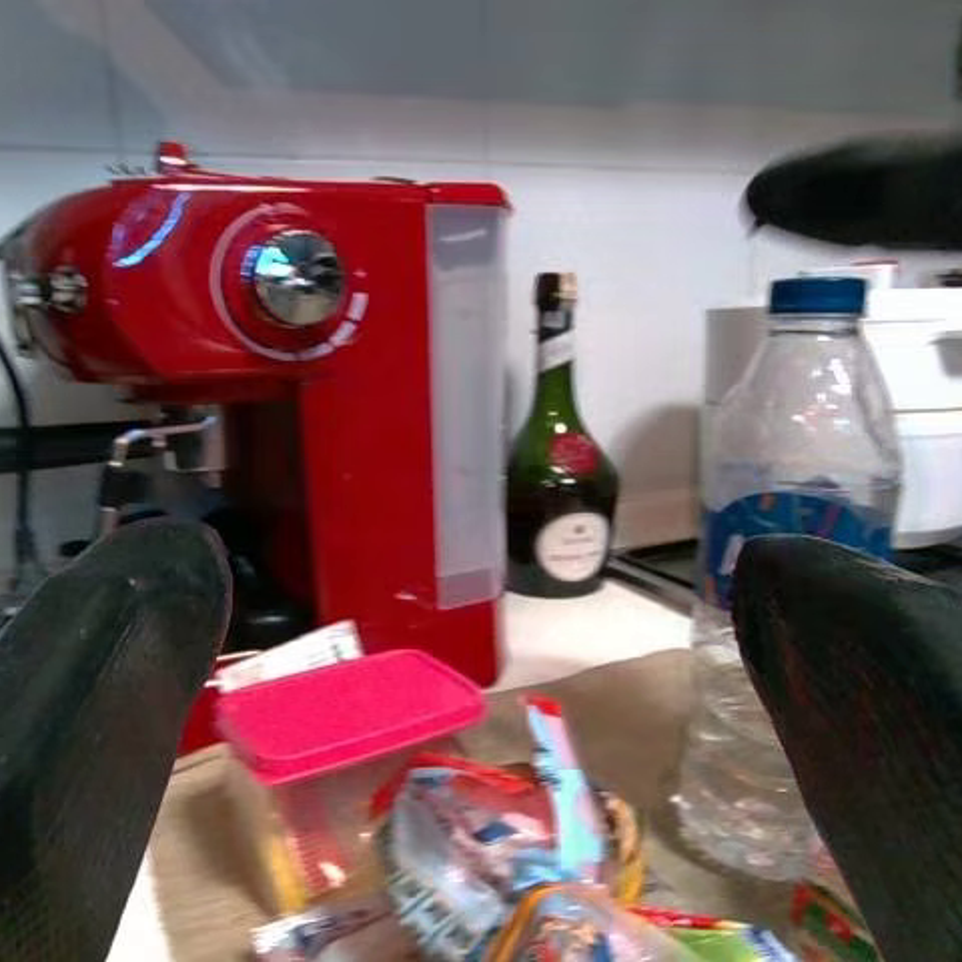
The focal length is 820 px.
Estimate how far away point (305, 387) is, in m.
0.40
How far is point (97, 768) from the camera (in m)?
0.07
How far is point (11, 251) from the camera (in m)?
0.42
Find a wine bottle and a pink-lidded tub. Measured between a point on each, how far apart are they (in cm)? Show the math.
Wine bottle: pixel (564, 484), depth ~ 57.8 cm
Pink-lidded tub: pixel (351, 718), depth ~ 28.4 cm
Offset across the image ~ 15.3 cm
Depth offset = 57.8 - 28.4 = 29.4 cm
Straight-line distance = sqrt(offset across the image**2 + depth offset**2) = sqrt(15.3**2 + 29.4**2) = 33.1 cm
